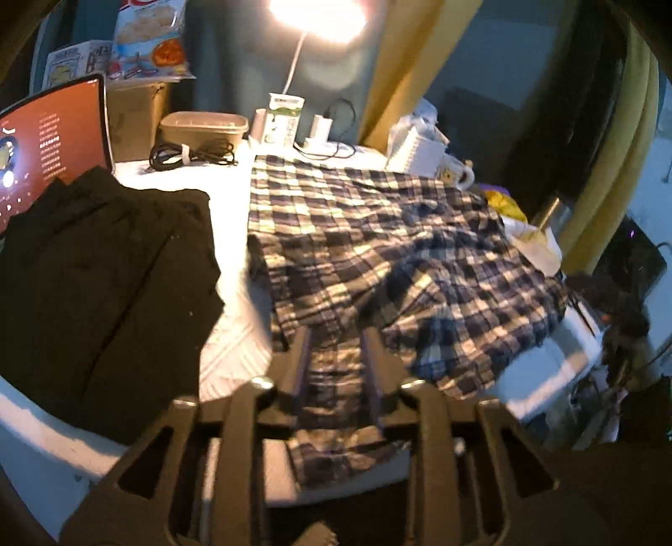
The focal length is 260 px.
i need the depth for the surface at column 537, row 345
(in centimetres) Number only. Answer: 24.5
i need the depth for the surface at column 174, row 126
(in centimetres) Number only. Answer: 32.8
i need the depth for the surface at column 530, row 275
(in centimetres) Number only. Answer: 32.0
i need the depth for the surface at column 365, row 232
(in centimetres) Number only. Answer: 27.3
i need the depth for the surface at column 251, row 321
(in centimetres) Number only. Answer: 20.1
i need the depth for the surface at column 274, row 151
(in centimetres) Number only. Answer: 45.5
